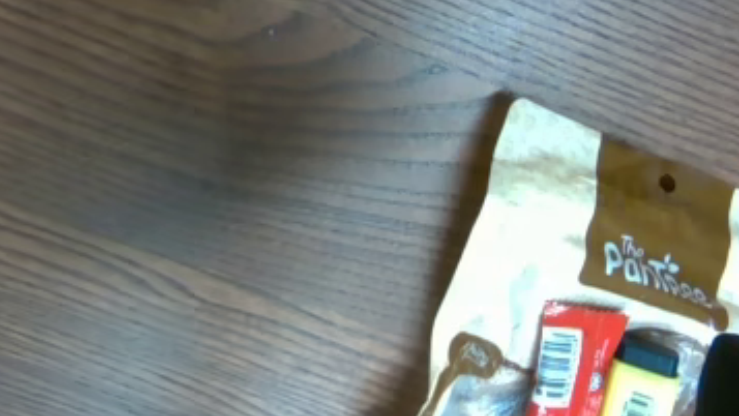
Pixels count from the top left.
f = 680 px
Query: By how much, and which way, is the snack bag at (613, 232) off to the side of the gripper?
(a) 11.1 cm right
(b) 11.1 cm left
Result: (a) 11.1 cm right
Query: Distance the end effector must still advance to draw level with the snack bag at (613, 232)?
(a) 9.2 cm
(b) 14.7 cm
Result: (b) 14.7 cm
